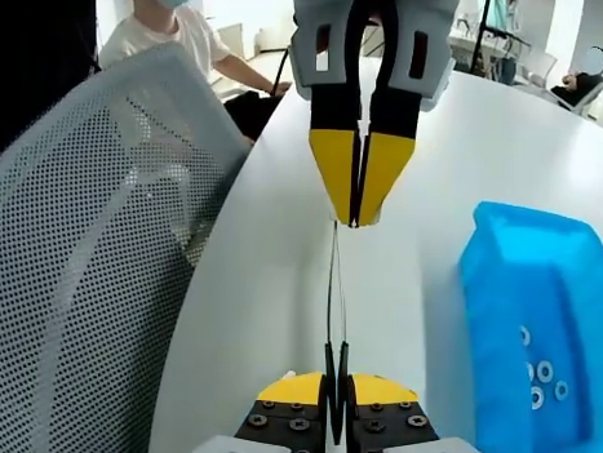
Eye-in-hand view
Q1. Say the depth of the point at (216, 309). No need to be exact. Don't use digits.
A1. seventeen centimetres

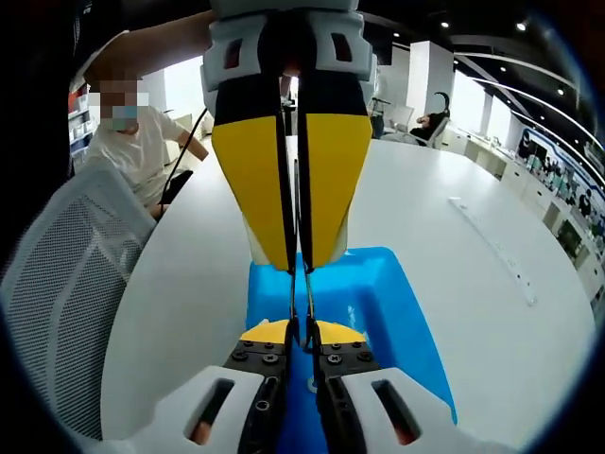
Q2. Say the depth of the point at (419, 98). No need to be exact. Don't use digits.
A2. two hundred eighty-three centimetres

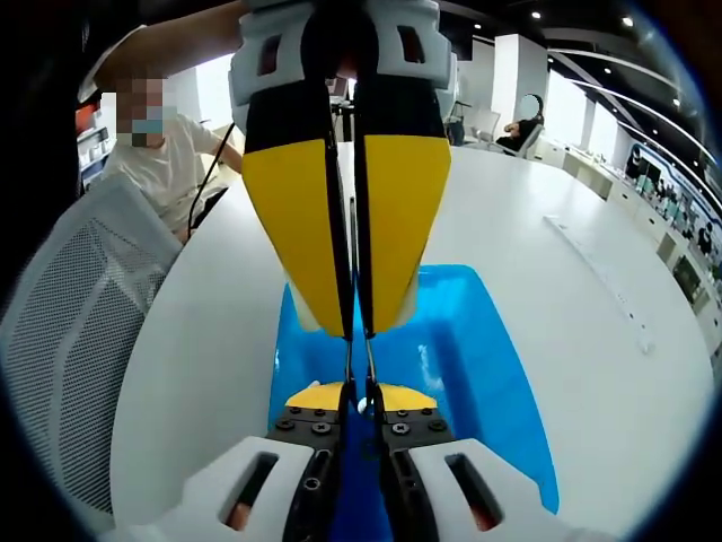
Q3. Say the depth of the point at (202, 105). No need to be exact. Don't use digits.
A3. two hundred sixty-nine centimetres

